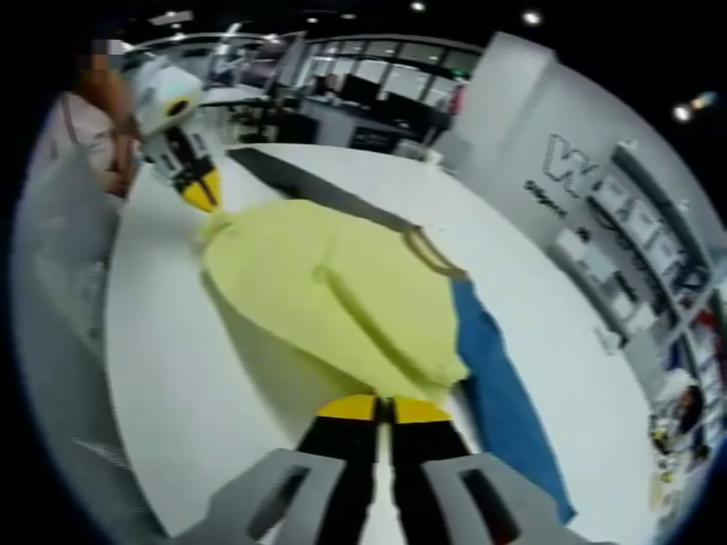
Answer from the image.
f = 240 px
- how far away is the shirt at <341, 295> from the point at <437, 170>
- Approximately 97.7 cm.
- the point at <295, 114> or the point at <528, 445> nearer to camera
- The point at <528, 445>.
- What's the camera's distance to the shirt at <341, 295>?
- Approximately 25.9 cm.
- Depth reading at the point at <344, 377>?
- Approximately 20.0 cm.
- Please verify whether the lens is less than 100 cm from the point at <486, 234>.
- Yes.
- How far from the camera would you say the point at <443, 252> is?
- Approximately 43.3 cm.
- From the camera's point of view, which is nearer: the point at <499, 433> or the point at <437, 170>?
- The point at <499, 433>.
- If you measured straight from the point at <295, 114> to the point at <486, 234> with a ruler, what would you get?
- Approximately 265.5 cm.
